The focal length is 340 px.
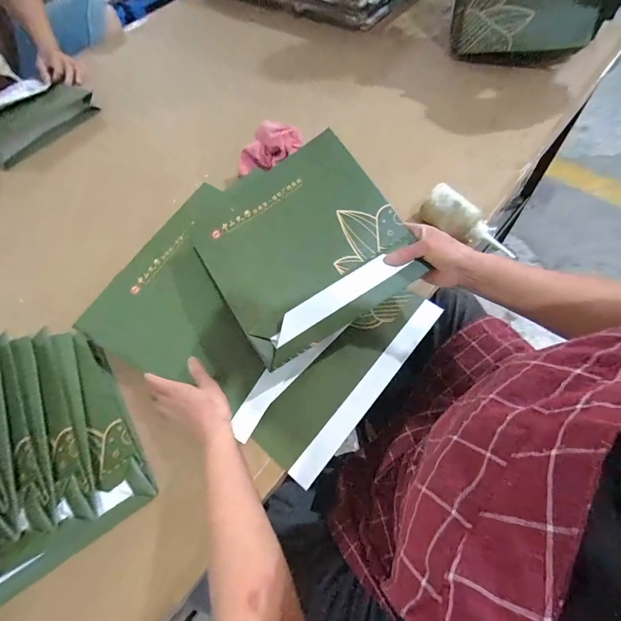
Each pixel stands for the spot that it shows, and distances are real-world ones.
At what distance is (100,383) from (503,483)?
50.3 cm

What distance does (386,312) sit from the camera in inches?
20.89

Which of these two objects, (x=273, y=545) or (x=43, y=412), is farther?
(x=43, y=412)

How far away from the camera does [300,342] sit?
43.1 cm

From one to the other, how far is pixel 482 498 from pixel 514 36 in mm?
1034

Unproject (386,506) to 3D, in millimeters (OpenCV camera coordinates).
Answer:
(99, 256, 440)

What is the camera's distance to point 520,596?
136mm

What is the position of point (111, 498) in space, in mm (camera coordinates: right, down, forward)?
(-238, 225, 402)

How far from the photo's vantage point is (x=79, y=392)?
0.453 m

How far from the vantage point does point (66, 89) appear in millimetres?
851

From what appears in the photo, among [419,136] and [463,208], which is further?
[419,136]

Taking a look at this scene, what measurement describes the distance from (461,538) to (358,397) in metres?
0.311

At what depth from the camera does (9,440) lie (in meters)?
0.381

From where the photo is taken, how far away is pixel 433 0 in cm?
103.3

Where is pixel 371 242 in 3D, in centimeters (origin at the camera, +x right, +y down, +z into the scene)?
(8.6, -9.5, 47.0)

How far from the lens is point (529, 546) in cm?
14.5

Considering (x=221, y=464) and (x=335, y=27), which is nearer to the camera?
(x=221, y=464)

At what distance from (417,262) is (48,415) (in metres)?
0.510

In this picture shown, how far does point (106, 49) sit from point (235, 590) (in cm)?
136.4

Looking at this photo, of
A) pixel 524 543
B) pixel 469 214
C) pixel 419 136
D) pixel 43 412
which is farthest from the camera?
pixel 419 136

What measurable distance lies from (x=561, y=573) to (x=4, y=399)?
1.778 ft

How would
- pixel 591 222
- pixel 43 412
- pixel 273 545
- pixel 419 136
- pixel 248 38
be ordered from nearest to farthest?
pixel 273 545 → pixel 43 412 → pixel 419 136 → pixel 248 38 → pixel 591 222

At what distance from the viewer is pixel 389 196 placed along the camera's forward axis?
0.900m
